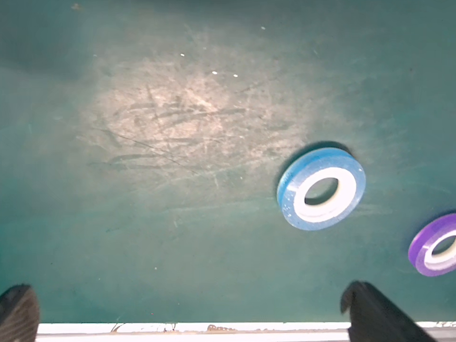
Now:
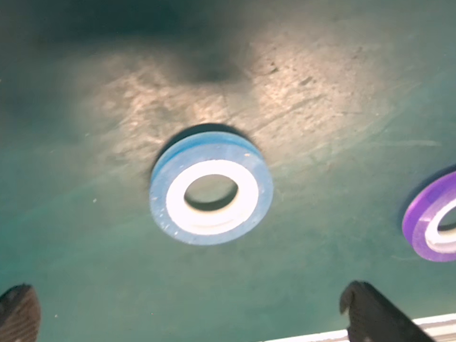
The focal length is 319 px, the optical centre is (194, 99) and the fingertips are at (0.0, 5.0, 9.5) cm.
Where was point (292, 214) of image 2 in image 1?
[353, 221]
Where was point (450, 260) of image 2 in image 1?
[431, 275]
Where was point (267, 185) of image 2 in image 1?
[359, 195]
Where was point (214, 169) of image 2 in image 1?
[336, 175]
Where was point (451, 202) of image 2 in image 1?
[447, 233]
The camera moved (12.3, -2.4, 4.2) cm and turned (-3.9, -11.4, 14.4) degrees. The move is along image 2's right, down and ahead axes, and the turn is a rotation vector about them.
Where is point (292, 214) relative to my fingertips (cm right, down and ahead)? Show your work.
Same point in image 1: (353, 221)
Lens distortion: small
Without the rotation = (353, 221) rotated by (3.9, 11.4, -14.4) degrees = (465, 156)
Parallax in x = 465 − 292 = 173 px
Pixels from centre = 465 − 194 = 271 px
Depth = (focal length × move right − pixels from centre × move ahead) ÷ parallax = (319 × 12.3 − 271 × 4.2) ÷ 173 = (3923.7 − 1138.2) ÷ 173 = 2785.5 ÷ 173 = 16.1 cm
Right of the camera ≈ 5.0 cm
Down from the camera ≈ 5.4 cm
Offset = (right, down, depth) − fingertips = (5.0, 5.4, 16.1) − (0.0, 5.0, 9.5) = (5.0, 0.4, 6.6) cm
Would the fingertips close on that exact spot? no
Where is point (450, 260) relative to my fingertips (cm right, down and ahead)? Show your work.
Same point in image 1: (431, 275)
Lens distortion: small
Without the rotation = (431, 275) rotated by (3.9, 11.4, -14.4) degrees = (581, 198)
Parallax in x = 581 − 450 = 131 px
Pixels from centre = 581 − 194 = 387 px
Depth = (focal length × move right − pixels from centre × move ahead) ÷ parallax = (319 × 12.3 − 387 × 4.2) ÷ 131 = (3923.7 − 1625.4) ÷ 131 = 2298.3 ÷ 131 = 17.5 cm
Right of the camera ≈ 14.1 cm
Down from the camera ≈ 8.3 cm
Offset = (right, down, depth) − fingertips = (14.1, 8.3, 17.5) − (0.0, 5.0, 9.5) = (14.1, 3.3, 8.0) cm
Would the fingertips close on that exact spot? no
